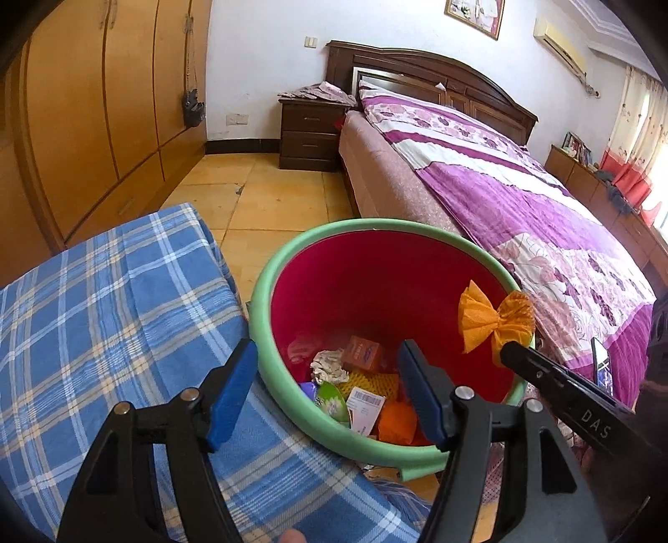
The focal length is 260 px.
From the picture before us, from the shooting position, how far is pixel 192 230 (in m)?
0.271

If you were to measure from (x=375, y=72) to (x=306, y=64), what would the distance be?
1.644 feet

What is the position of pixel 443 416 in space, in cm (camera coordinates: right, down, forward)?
(3.5, 4.3, 6.6)

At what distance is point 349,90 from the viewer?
5.017ft

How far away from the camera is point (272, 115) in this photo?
1662 millimetres

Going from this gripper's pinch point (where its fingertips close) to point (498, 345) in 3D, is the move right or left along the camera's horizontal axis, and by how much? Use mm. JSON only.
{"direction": "right", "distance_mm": 120}

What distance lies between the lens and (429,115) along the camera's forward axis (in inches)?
54.22

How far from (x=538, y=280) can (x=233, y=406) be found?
19.26 inches

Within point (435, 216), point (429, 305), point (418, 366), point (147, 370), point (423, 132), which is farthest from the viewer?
point (423, 132)

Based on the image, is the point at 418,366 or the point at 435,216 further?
the point at 435,216

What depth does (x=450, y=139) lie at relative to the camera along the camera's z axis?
3.906 feet

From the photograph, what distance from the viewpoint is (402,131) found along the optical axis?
3.476 ft

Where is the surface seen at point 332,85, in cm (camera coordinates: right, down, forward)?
(1.4, -141.2, 151.2)

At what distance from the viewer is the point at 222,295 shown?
213mm

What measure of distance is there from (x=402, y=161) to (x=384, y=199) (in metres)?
0.170

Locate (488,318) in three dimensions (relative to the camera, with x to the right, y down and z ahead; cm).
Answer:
(11.6, 3.1, 16.2)

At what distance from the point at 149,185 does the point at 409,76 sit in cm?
190.1

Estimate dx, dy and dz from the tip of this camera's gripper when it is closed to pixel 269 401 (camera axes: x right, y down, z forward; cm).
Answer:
(-4.1, 4.9, 2.5)

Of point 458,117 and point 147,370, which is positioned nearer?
point 147,370

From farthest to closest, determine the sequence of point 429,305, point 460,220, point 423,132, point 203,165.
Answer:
point 203,165 → point 423,132 → point 460,220 → point 429,305

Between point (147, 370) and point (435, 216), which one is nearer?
point (147, 370)

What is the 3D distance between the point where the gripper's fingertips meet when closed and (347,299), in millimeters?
208

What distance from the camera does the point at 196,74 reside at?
3.741 feet

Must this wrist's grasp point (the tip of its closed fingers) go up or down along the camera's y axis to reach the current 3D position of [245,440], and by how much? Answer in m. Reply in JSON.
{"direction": "down", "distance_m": 0.070}

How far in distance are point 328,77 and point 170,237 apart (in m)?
1.863

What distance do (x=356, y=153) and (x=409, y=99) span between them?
802mm

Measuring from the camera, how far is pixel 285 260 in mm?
216
